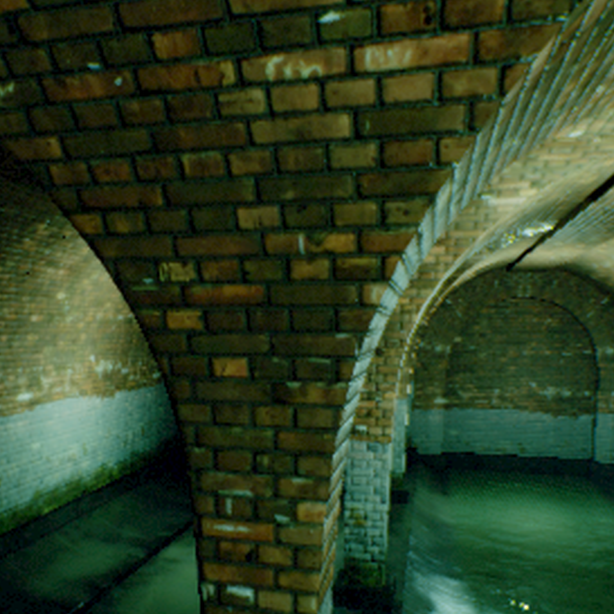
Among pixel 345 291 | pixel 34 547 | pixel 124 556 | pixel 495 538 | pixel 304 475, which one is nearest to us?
pixel 345 291

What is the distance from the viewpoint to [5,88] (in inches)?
88.2

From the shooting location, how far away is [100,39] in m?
2.11

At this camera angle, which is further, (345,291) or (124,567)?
(124,567)

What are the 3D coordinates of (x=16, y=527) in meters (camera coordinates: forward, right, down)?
(9.17, -4.02, 3.05)

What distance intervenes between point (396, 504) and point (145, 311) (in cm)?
1052

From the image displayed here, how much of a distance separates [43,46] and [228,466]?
5.14ft

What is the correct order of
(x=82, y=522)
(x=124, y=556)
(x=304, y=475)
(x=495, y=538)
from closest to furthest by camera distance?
(x=304, y=475), (x=124, y=556), (x=82, y=522), (x=495, y=538)

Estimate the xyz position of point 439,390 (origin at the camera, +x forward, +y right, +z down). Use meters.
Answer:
(17.22, 2.96, 2.04)

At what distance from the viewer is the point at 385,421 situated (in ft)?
25.0

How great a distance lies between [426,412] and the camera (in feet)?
56.3

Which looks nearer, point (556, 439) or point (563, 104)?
point (563, 104)

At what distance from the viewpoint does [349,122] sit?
2199 millimetres

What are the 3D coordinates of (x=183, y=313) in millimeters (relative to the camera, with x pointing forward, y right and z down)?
(2601, -464, 35)

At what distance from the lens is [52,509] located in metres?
10.2

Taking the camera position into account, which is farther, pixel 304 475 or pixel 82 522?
pixel 82 522

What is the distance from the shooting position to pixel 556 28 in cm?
199

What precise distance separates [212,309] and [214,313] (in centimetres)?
2

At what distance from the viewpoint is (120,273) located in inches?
101

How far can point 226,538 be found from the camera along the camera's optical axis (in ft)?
8.96

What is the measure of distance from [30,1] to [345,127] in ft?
3.12

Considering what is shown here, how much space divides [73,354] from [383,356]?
545cm

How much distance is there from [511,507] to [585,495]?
1.71 metres
